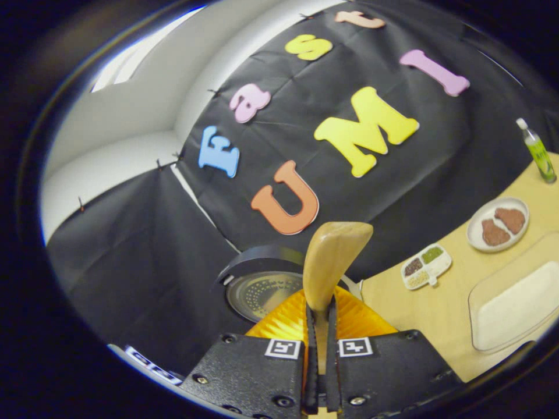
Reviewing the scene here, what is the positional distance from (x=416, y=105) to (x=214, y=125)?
1.050 m

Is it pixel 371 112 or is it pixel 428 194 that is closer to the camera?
pixel 428 194

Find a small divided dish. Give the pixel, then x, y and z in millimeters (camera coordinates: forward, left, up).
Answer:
[425, 266], at (410, -434, -199)

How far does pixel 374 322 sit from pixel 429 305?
16.46 inches

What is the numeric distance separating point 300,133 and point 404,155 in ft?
1.491

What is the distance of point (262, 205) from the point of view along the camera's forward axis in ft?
2.927

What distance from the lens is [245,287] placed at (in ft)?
0.893

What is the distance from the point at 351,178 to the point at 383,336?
0.715 metres

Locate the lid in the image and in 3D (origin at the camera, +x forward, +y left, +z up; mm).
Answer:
(261, 291), at (279, 35, -150)

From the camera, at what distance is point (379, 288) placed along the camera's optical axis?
52.5 centimetres

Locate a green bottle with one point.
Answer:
(537, 151)

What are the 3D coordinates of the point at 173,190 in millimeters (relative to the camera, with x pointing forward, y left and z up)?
(1173, 771, 153)

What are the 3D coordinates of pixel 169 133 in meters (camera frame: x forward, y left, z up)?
(1.342, 1.047, 0.766)

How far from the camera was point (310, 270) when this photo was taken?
99mm

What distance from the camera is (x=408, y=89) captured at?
453 mm

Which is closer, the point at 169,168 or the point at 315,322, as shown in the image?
the point at 315,322

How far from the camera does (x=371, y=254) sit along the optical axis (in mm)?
682

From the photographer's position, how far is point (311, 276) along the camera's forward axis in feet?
0.325

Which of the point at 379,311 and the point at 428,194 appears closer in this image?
the point at 379,311

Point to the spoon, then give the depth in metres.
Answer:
(331, 256), 0.093 metres

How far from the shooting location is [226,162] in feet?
3.142
